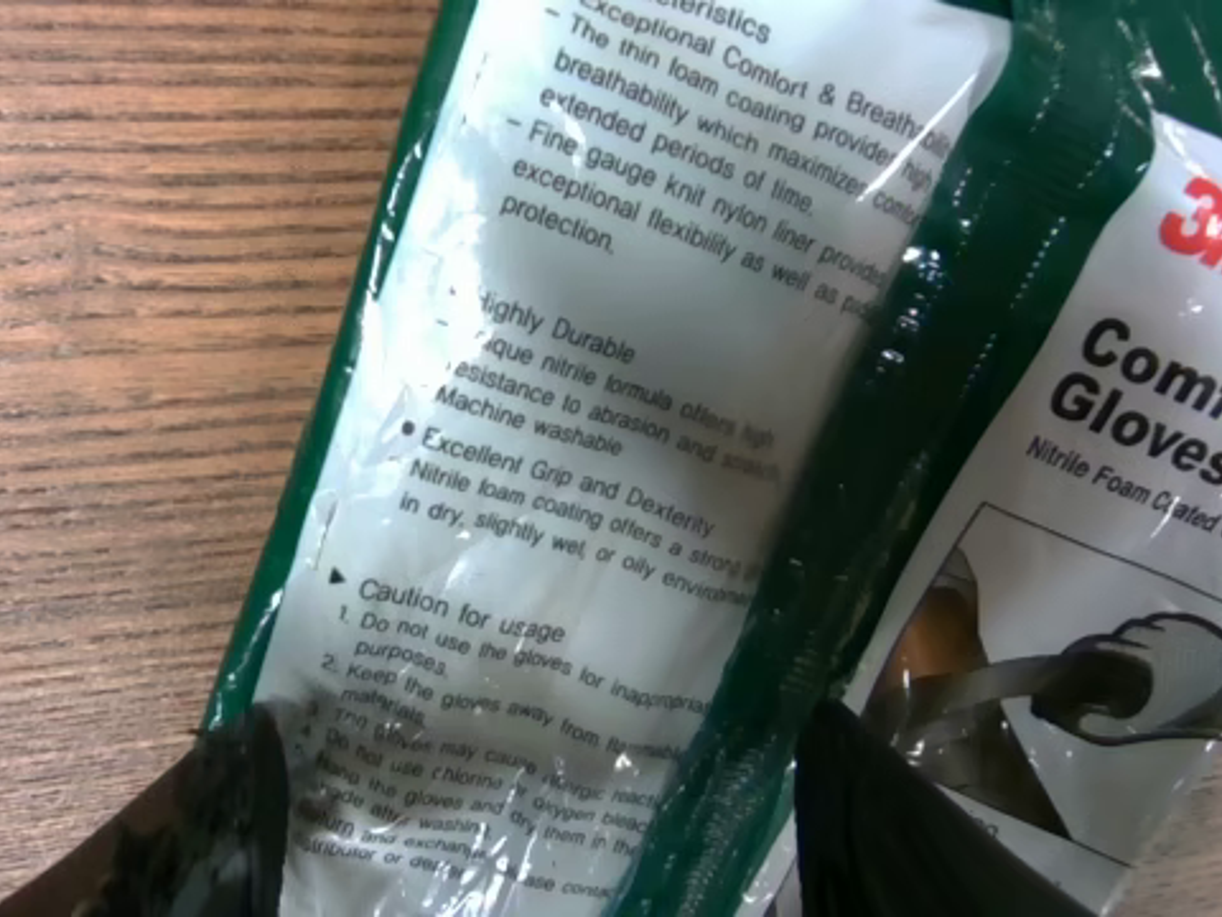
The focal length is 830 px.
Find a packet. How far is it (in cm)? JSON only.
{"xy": [670, 154], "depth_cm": 7.7}
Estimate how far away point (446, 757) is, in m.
0.087
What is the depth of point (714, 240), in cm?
8.0
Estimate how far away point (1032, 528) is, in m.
0.096
